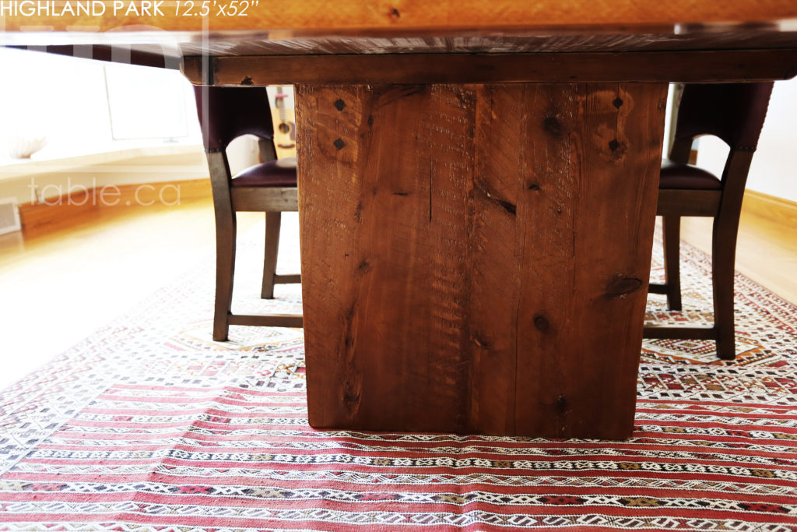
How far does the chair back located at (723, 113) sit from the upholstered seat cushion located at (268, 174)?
Around 121 cm.
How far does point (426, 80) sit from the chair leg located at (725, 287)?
Around 103 cm.
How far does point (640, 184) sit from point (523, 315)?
Around 36 cm.
